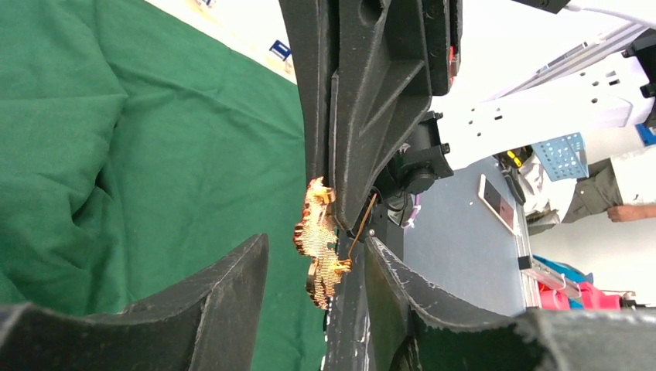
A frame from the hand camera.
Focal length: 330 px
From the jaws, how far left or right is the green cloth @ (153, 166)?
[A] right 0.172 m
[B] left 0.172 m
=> B
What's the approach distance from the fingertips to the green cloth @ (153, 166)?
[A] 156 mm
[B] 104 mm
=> A
